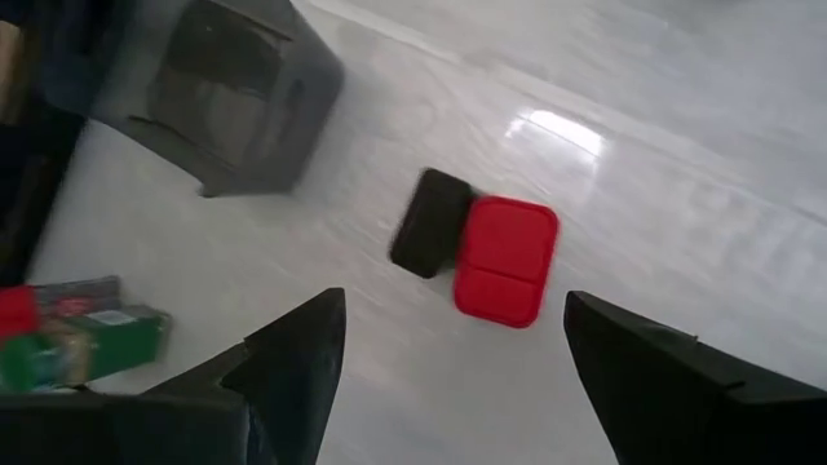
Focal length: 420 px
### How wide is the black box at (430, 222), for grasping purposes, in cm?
Close to 3.3cm.

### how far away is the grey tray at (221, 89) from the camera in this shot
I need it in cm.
It's roughly 36.3cm from the lens.

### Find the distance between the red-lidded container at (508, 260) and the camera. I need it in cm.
Depth: 22.1cm.

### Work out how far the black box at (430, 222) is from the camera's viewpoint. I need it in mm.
232mm from the camera.

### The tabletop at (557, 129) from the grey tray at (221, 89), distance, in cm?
I'd say 28.4cm.

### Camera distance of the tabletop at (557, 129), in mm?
Roughly 294mm.

